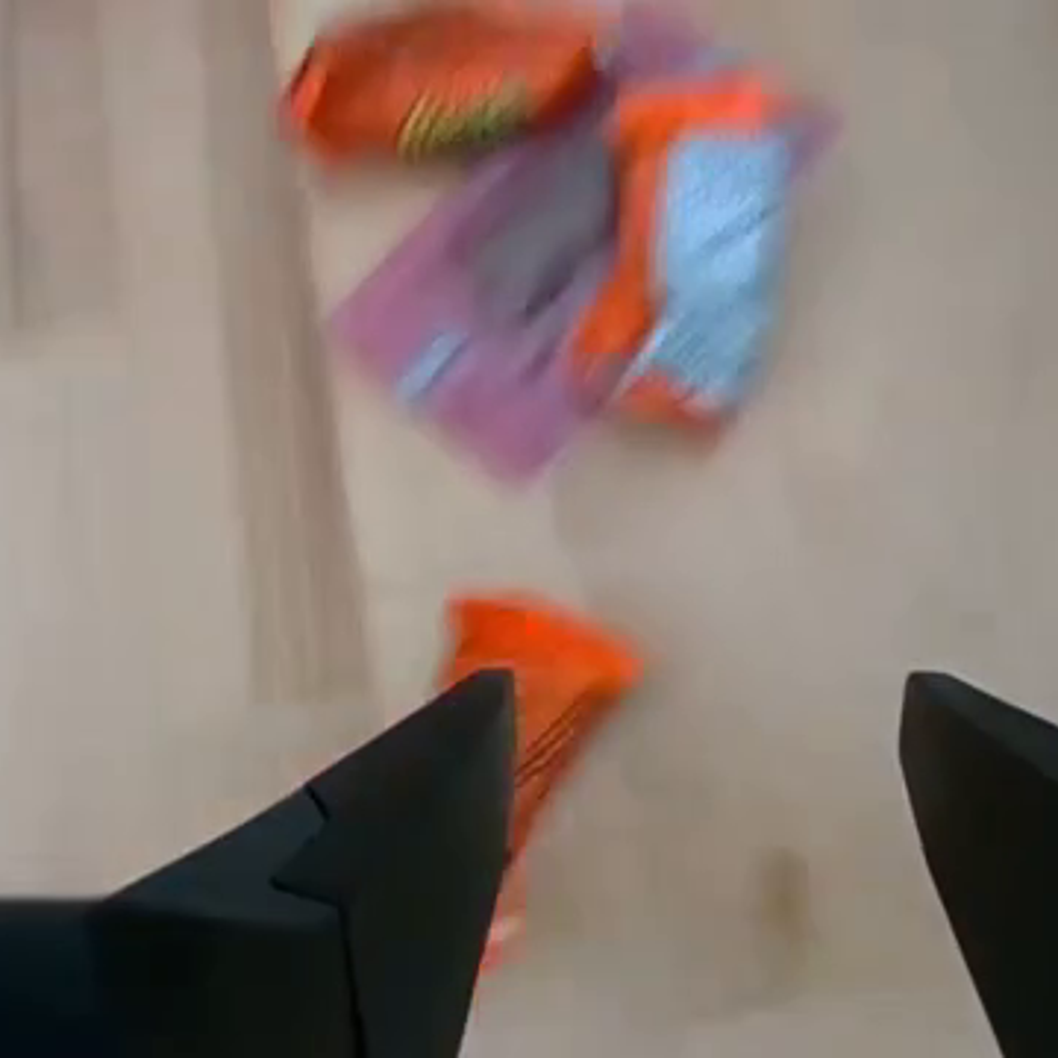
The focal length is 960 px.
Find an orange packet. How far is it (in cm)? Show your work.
Pixel: (433, 77)
Opposite edges: (295, 80), (595, 80)
Span in the image = 595 − 295 = 300 px
Physical span ≈ 6.7 cm
Depth = focal length × physical span / span in the image = 960 × 6.7 / 300 = 21.4 cm
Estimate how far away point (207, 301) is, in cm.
22.5
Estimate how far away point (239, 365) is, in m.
0.220
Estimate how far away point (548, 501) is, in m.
0.207
